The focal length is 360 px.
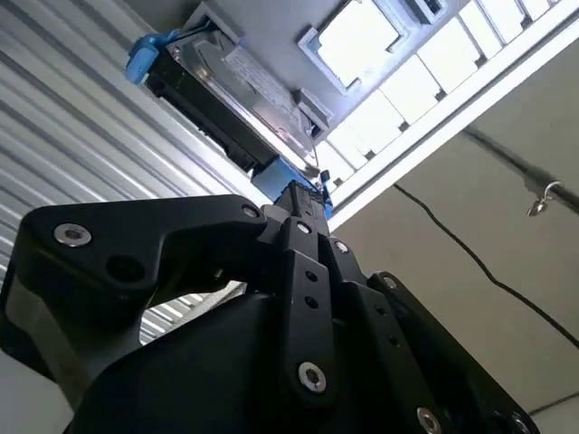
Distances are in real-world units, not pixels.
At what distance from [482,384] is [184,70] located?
155 mm

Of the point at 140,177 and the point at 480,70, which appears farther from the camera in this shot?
the point at 140,177

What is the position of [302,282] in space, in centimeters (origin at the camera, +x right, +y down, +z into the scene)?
(0.3, 1.5, 8.6)

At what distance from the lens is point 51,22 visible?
0.28m

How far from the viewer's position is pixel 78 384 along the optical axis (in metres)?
0.06

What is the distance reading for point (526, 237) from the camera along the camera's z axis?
4.013 feet

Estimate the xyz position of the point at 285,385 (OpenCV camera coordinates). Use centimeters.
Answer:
(-0.1, 2.8, 6.0)

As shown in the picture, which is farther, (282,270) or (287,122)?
(287,122)

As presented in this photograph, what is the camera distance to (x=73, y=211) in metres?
0.07

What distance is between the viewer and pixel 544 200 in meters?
0.46

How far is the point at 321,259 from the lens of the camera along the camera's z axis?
0.377ft

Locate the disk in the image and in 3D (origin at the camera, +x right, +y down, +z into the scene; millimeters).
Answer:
(243, 82), at (-25, -74, 192)

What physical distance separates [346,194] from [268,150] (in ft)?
0.66

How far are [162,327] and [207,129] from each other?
1.223 feet

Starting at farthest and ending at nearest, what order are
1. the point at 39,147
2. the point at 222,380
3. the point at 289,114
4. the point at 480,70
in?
the point at 39,147
the point at 480,70
the point at 289,114
the point at 222,380

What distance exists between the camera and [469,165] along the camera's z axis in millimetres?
1011

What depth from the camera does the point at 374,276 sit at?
11.1 cm

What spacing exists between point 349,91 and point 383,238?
1.10 meters
